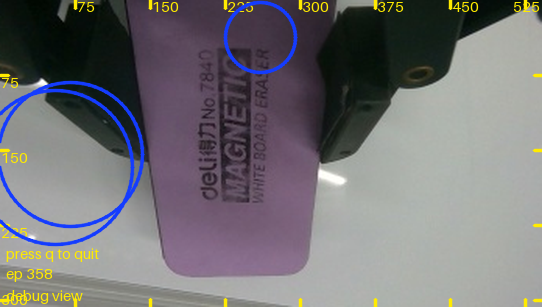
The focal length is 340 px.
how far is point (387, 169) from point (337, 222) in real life 1.3 inches
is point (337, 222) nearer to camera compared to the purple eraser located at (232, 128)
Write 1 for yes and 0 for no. 0
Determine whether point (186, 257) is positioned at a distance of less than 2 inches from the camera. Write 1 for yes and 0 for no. 0
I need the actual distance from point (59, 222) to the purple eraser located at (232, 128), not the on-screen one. 3.7 inches
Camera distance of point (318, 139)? 3.4 inches
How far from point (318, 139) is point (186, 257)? 2.1 inches
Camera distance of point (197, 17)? 2.9 inches
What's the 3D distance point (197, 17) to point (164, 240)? 2.4 inches
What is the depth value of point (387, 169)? 6.1 inches
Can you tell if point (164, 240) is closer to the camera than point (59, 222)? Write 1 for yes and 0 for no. 1
